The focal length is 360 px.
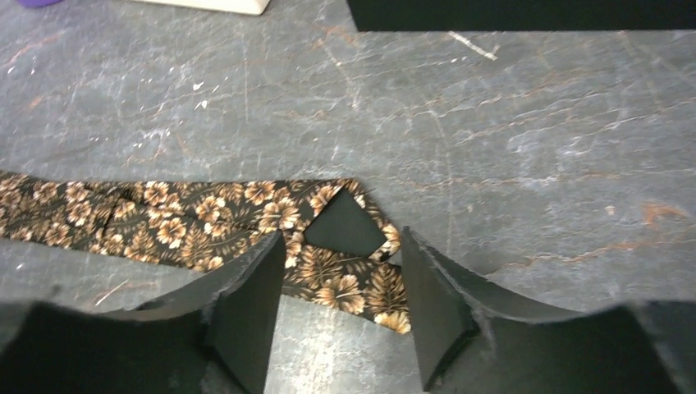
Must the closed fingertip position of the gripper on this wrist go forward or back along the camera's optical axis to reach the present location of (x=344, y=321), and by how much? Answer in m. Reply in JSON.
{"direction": "forward", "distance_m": 0.064}

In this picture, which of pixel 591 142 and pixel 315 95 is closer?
pixel 591 142

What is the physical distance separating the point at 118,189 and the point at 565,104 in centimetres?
34.4

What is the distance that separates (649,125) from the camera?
20.0 cm

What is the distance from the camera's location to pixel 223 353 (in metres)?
0.076

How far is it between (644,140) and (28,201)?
483mm

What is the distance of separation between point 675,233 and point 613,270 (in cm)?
3.6

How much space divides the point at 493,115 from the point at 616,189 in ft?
0.266

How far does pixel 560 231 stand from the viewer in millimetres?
195

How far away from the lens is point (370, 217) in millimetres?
226

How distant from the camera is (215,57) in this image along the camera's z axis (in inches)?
13.13

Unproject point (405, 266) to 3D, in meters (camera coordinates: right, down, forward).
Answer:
(0.024, 0.027, 0.143)

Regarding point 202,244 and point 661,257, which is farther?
point 202,244

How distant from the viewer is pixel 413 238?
0.131m

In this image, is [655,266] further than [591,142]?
No

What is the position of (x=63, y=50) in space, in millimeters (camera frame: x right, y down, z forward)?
(-340, -178, 424)

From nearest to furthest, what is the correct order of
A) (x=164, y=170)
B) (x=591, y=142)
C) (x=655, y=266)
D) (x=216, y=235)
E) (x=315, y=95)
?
1. (x=655, y=266)
2. (x=591, y=142)
3. (x=216, y=235)
4. (x=315, y=95)
5. (x=164, y=170)

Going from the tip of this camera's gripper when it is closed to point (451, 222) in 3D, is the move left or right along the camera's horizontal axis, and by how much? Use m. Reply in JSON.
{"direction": "right", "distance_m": 0.065}

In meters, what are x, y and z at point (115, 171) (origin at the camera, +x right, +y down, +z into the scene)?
(-0.211, -0.025, 0.322)

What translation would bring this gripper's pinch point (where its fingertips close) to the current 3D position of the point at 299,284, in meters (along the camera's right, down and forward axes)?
(-0.027, 0.037, 0.070)

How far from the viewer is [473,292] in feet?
0.270

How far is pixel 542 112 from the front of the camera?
8.71 inches

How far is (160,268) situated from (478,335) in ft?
0.869

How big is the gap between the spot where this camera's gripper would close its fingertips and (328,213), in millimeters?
88

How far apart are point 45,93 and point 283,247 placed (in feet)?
1.418

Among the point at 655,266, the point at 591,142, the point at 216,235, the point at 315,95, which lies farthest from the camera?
the point at 315,95

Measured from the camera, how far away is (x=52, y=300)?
291mm
